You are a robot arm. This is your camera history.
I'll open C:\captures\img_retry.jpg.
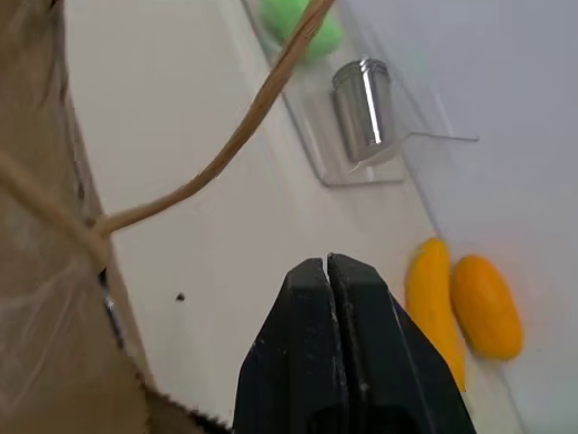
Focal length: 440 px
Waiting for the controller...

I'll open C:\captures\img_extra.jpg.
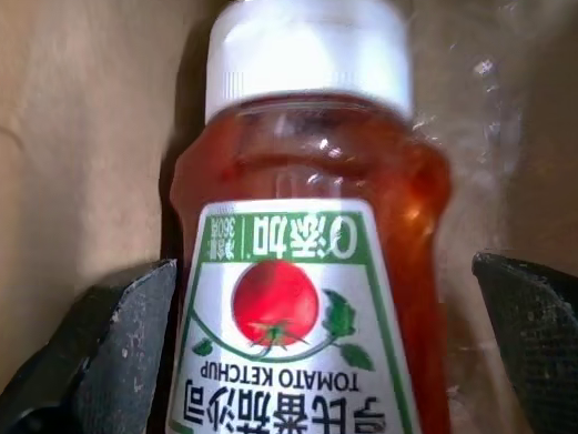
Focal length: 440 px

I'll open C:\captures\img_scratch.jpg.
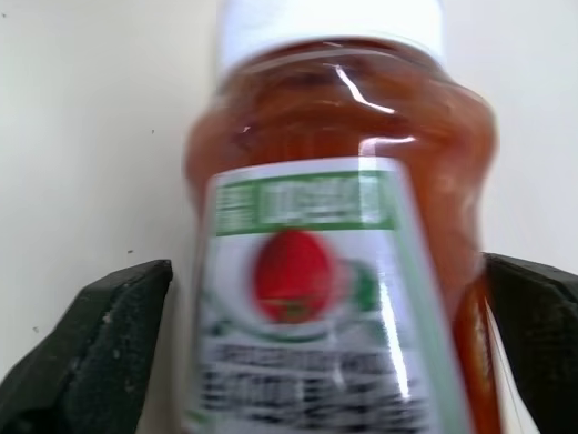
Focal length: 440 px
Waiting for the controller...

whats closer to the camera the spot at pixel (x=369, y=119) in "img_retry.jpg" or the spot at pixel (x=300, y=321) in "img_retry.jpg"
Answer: spot at pixel (x=300, y=321) in "img_retry.jpg"
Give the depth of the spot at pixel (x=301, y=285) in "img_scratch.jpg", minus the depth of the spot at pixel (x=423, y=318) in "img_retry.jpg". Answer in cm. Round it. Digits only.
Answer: -34
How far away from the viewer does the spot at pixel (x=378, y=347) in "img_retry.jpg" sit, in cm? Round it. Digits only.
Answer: 6
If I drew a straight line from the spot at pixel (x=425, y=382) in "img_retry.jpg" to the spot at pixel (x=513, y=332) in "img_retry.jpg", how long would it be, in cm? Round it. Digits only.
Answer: 48
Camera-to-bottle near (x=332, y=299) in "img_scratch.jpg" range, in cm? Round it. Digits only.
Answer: 7
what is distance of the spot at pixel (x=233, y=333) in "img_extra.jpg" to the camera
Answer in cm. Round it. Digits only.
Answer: 9
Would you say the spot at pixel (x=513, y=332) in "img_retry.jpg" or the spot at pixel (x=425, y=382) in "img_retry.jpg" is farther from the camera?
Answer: spot at pixel (x=513, y=332) in "img_retry.jpg"
